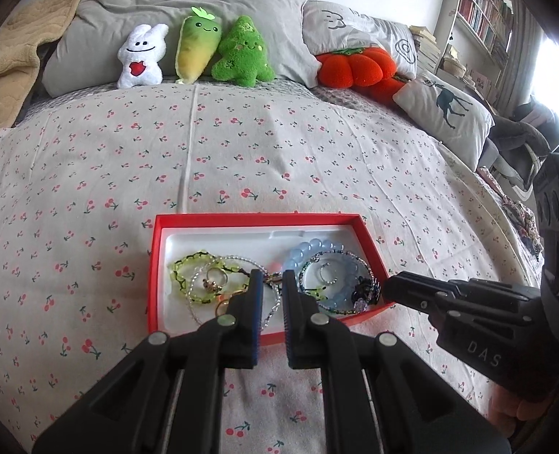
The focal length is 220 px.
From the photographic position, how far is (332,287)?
17.5 cm

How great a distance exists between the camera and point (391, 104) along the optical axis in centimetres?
66.1

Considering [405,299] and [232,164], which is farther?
[232,164]

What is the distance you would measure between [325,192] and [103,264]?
0.27m

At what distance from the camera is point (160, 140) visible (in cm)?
26.5

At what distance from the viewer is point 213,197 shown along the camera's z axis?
23.0cm

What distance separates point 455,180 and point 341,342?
578 mm

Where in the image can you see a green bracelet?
(188,272)

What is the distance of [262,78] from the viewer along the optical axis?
1.593 feet

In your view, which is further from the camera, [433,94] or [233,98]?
[433,94]

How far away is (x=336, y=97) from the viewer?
0.61 metres

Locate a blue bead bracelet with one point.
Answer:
(313, 252)

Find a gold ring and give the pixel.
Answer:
(218, 305)

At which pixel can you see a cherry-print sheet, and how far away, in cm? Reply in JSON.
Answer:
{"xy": [281, 156], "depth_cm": 30.1}

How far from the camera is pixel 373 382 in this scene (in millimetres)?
58

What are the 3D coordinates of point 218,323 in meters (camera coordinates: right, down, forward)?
(-0.022, 0.036, 0.075)

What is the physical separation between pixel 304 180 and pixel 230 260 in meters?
0.17

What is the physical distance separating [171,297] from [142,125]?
27.0 centimetres

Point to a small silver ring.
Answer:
(326, 274)

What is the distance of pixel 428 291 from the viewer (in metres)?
0.11

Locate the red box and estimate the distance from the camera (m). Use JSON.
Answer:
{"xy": [245, 221], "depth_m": 0.173}

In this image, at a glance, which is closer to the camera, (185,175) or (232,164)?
(185,175)

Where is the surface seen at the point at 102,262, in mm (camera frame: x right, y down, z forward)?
(-160, 34, 155)
